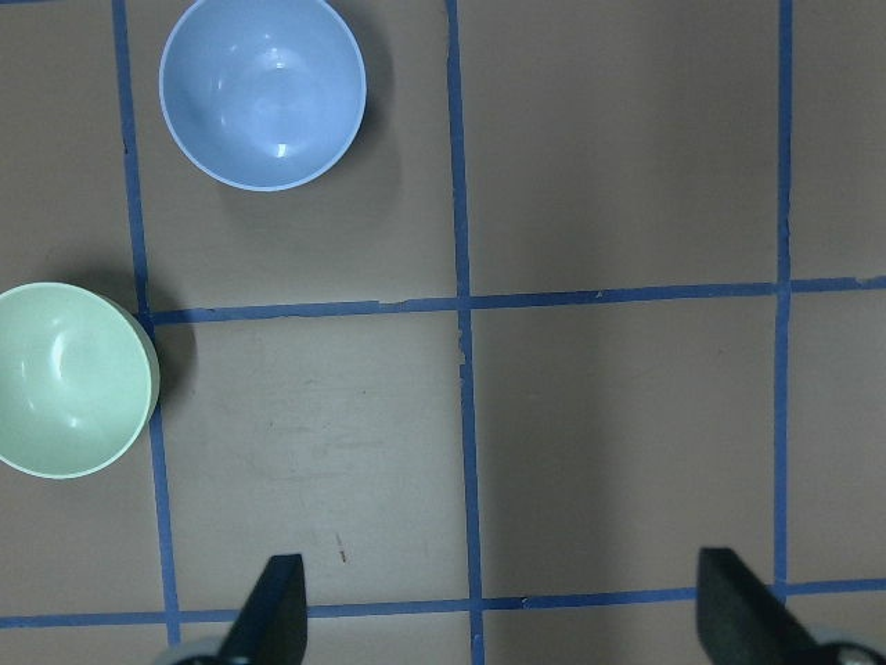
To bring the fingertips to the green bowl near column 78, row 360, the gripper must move 293 millimetres to the left, 1 millimetre up and 323 millimetres forward.
